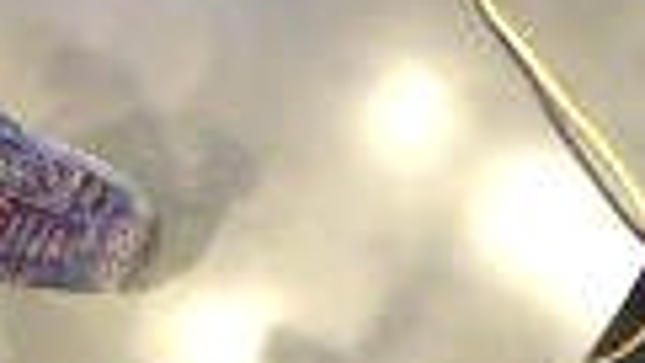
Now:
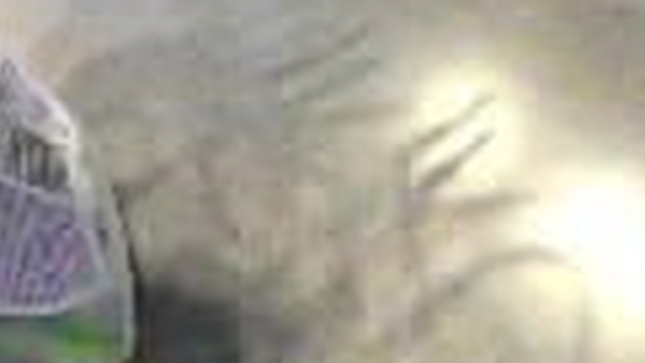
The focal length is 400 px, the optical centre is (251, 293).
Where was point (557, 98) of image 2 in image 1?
[253, 28]
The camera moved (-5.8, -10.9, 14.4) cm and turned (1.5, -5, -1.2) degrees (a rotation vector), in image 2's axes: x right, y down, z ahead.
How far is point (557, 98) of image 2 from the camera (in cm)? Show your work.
Same point in image 1: (253, 28)
Lens distortion: too large to triangulate
Depth by eye ≈ 8.4 cm
